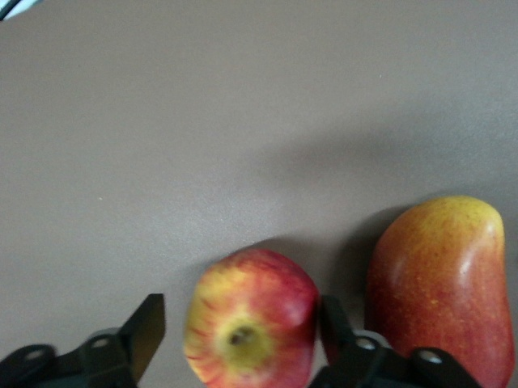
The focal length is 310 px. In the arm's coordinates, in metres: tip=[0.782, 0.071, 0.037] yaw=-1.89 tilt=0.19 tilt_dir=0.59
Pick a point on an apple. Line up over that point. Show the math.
Apple: at (251, 331)
Spot straight below the gripper: (241, 315)
Gap right in the image ≈ 0.009 m
Gap up in the image ≈ 0.001 m
Image right, in the arm's axes = (cos(yaw), sin(yaw)) = (cos(-1.89), sin(-1.89)) = (-0.314, -0.949)
Image up, in the arm's axes = (-sin(yaw), cos(yaw)) = (0.949, -0.314)
Move = gap right × image right + gap up × image up = 0.009 × (-0.314, -0.949) + 0.001 × (0.949, -0.314) = (-0.002, -0.009) m
Target = tip + move = (0.782, 0.071) + (-0.002, -0.009) = (0.780, 0.062) m
Distance to move = √((-0.002)² + (-0.009)²) = 0.009 m
Lined up before the move (within 0.02 m)? 0.009 < 0.02, so yes
